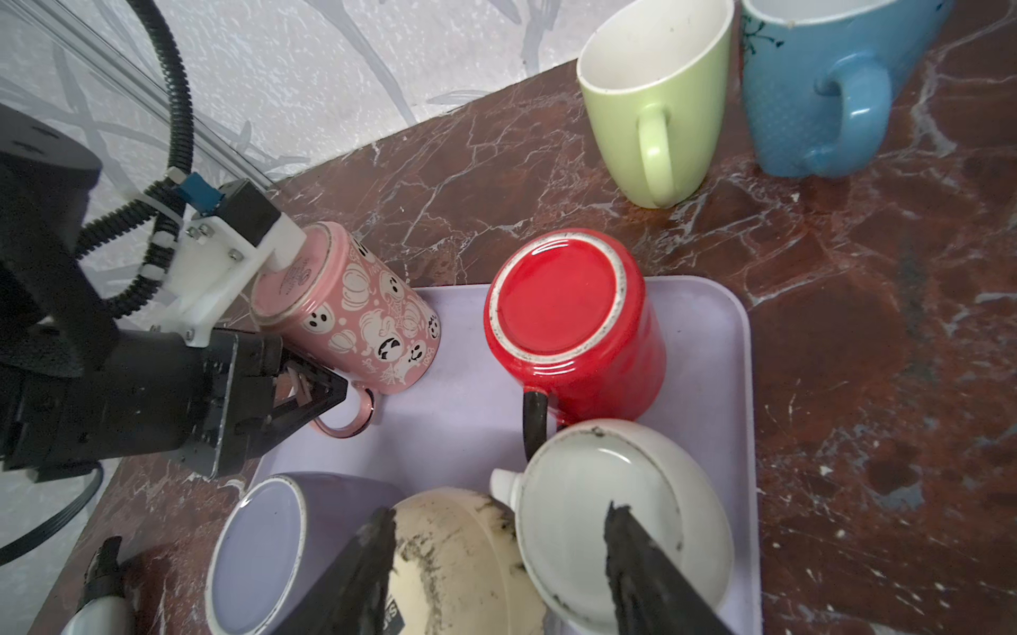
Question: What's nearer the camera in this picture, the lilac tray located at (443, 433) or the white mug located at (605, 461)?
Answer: white mug

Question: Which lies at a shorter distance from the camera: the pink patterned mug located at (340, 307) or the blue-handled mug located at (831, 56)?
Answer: blue-handled mug

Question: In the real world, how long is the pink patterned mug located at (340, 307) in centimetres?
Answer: 12.2

